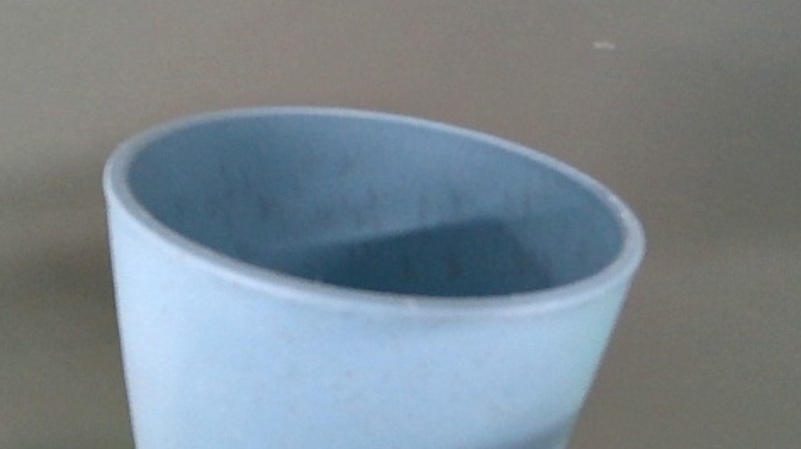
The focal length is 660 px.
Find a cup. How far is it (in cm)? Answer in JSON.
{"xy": [370, 300], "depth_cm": 7.2}
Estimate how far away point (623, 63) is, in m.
0.349
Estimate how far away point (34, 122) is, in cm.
42.9
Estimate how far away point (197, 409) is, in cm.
8.6
